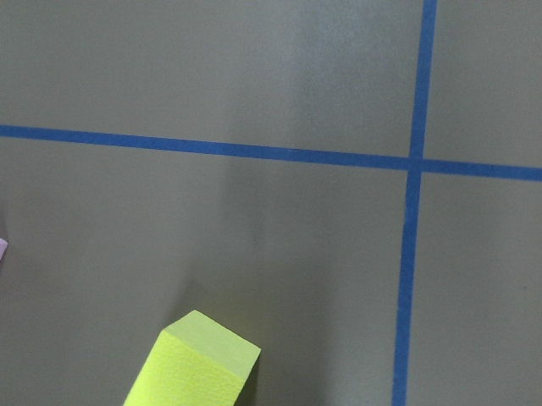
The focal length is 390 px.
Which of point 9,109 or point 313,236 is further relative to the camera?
point 9,109

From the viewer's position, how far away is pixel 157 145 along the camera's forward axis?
301mm

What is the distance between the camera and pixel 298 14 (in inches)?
11.40

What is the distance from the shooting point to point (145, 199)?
302mm

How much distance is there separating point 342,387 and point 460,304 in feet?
0.33

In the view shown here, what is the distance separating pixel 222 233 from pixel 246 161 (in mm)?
57

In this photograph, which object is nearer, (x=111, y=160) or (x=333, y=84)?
(x=333, y=84)

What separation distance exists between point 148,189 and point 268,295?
12.2cm

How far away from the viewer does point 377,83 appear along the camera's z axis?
11.07 inches

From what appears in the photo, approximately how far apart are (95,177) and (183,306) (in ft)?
0.40

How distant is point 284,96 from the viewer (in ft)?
0.95

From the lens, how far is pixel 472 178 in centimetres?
27.2

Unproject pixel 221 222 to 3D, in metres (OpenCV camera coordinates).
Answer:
(-0.037, 0.016, 0.294)

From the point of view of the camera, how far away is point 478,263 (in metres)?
0.27

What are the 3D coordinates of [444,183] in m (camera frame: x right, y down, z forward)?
(0.121, -0.012, 0.274)

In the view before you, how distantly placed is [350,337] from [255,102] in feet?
0.61

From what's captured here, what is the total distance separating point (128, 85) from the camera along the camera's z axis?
0.30 metres

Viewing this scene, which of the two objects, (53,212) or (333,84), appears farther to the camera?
(53,212)

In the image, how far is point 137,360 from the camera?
0.984 ft

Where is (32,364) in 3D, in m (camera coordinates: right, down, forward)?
(-0.191, 0.131, 0.310)

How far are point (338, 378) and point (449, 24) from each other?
0.26 metres
